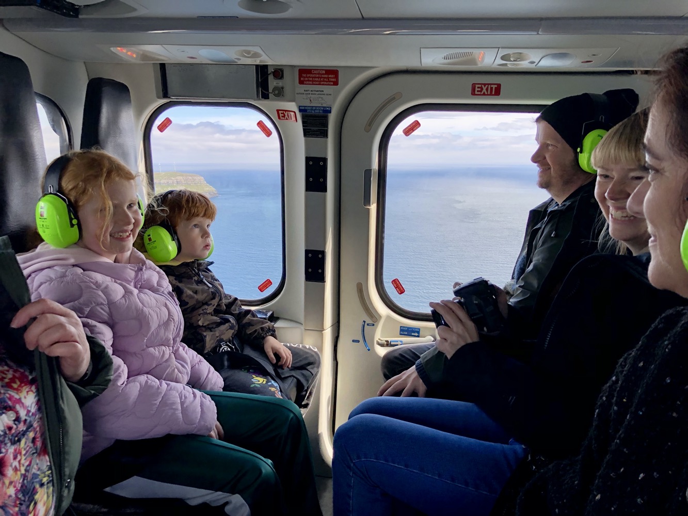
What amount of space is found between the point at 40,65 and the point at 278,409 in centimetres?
203

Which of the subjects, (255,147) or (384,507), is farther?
(255,147)

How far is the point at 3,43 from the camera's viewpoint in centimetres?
218

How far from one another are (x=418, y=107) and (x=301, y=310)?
4.84 feet

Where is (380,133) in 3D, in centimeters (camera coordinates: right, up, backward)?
(22, 74, -297)

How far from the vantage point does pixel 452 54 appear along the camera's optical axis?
2297 millimetres

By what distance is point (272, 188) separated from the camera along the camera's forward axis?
3.19 meters

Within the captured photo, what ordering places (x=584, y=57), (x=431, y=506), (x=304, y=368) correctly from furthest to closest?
1. (x=304, y=368)
2. (x=584, y=57)
3. (x=431, y=506)

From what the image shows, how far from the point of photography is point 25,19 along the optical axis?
2.11m

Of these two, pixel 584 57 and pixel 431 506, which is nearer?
pixel 431 506

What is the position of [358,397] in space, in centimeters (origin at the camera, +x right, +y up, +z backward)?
(10, -94, -337)

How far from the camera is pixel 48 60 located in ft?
8.28

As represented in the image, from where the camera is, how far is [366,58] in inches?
96.0

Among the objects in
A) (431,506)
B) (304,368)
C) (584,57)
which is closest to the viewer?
(431,506)

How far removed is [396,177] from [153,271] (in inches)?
65.8

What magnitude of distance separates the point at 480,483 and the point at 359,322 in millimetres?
1849

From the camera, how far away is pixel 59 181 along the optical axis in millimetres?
1734

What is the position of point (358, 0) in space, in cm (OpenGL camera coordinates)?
(5, 91, -176)

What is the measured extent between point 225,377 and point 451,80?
2006 mm

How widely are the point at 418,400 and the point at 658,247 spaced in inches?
46.3

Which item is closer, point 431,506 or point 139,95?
point 431,506

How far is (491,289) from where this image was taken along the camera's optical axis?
80.4 inches

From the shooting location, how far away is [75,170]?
5.61 feet
